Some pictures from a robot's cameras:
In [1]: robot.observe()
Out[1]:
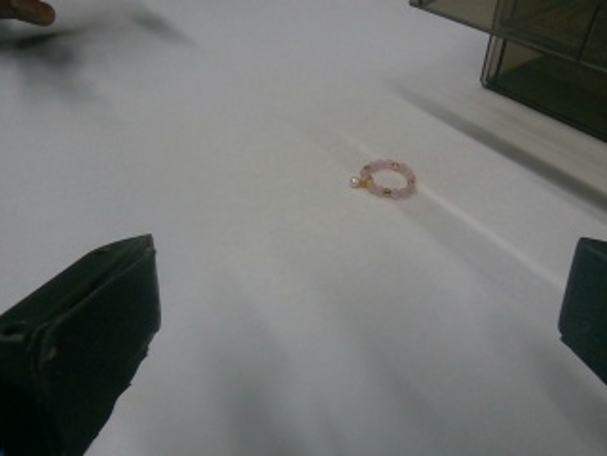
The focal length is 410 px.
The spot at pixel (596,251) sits 0.08 m from the camera.
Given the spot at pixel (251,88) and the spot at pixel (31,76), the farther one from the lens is the spot at pixel (31,76).
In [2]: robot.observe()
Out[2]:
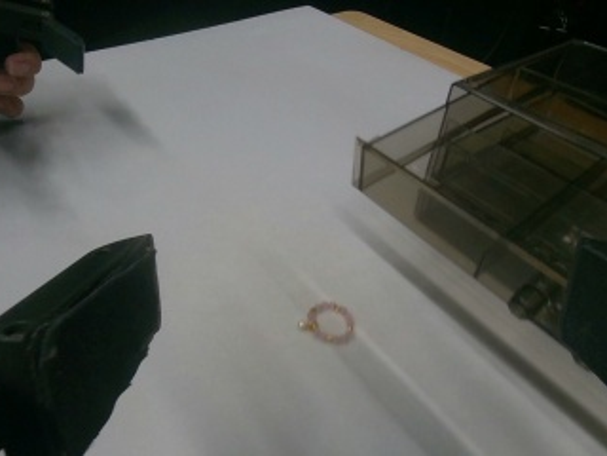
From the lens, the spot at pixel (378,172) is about 0.20 m away.
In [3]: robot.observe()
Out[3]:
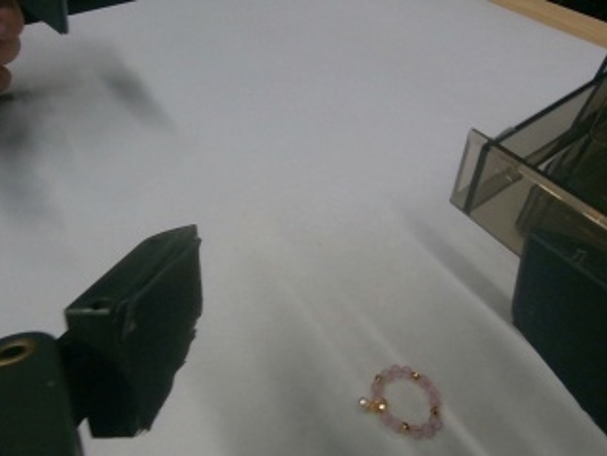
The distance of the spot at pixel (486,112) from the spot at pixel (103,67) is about 0.30 m.
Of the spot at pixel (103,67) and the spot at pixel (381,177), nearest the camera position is the spot at pixel (381,177).
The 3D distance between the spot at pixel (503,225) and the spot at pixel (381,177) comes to 0.12 m.
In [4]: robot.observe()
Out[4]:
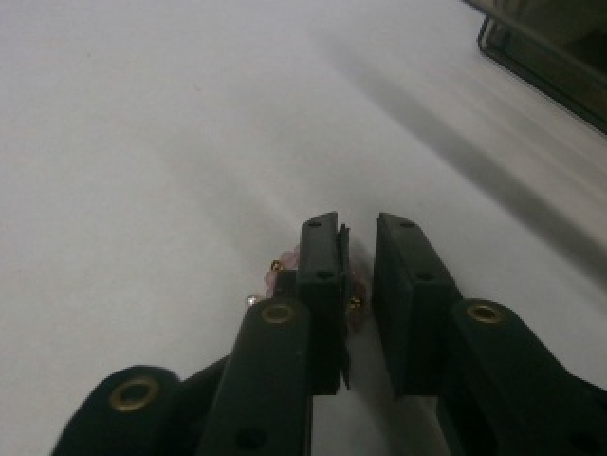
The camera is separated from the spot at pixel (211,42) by 0.16 m.
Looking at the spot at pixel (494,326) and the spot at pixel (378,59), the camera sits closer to the spot at pixel (494,326).
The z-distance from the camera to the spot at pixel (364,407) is 0.10 m.
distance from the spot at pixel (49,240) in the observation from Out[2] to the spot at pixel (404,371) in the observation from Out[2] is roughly 0.24 m
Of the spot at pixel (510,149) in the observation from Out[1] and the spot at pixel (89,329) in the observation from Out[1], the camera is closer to the spot at pixel (89,329) in the observation from Out[1].
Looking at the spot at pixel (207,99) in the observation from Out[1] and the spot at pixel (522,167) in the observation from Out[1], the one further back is the spot at pixel (207,99) in the observation from Out[1].
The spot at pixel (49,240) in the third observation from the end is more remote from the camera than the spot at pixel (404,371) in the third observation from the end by 0.07 m.
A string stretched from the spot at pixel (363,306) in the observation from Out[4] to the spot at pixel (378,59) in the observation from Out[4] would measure 0.10 m.
